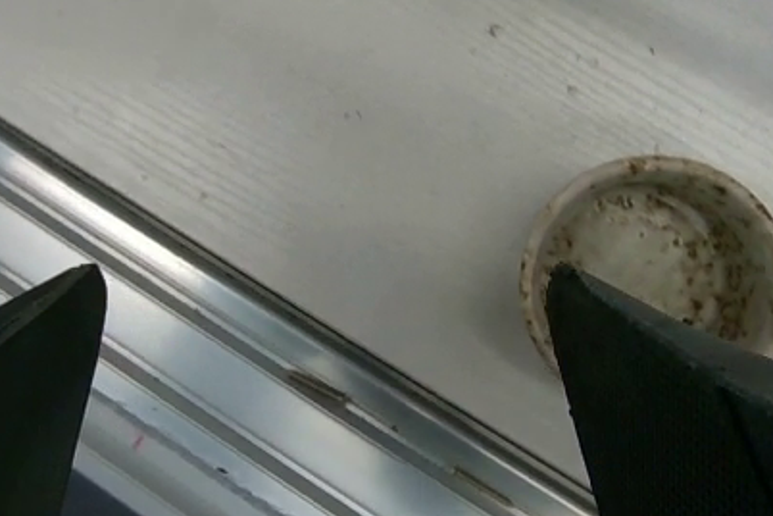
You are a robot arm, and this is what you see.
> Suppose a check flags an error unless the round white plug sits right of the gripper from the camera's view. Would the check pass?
yes
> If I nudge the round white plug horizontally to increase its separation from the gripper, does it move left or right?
right
